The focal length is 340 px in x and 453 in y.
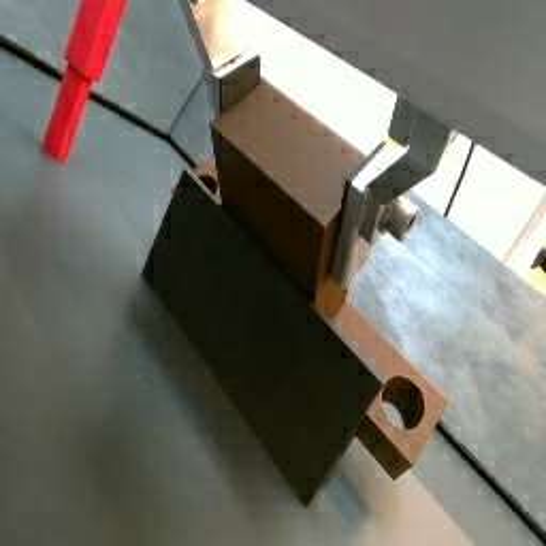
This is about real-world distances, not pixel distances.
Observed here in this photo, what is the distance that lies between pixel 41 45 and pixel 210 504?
388 millimetres

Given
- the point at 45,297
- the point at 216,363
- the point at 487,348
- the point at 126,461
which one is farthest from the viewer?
the point at 487,348

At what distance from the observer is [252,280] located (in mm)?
145

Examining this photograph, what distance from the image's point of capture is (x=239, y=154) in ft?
0.429

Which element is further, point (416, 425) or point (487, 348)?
point (487, 348)

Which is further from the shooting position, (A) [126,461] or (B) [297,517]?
(B) [297,517]

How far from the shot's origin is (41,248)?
140mm

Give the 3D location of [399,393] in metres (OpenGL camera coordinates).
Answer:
(0.070, -0.046, -0.174)

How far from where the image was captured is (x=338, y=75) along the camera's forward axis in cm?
58.1

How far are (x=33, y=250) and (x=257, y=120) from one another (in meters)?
0.100

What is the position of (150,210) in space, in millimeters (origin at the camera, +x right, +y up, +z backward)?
(-88, 37, -254)

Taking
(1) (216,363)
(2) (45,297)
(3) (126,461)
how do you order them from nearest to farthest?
(3) (126,461) < (2) (45,297) < (1) (216,363)

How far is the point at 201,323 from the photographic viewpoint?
0.158m

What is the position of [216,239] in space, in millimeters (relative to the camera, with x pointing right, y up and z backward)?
(-23, 12, -155)

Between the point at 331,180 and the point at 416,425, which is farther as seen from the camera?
the point at 416,425

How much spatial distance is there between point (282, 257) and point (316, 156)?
0.033m

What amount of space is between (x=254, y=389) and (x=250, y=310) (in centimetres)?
2.5

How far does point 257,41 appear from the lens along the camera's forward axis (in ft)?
2.083

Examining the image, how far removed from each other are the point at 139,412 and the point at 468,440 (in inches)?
12.17

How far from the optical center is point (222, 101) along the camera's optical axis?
0.447ft

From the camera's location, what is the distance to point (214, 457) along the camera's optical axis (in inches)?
4.64

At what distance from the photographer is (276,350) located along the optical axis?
0.455 feet

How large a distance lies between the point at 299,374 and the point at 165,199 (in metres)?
0.207
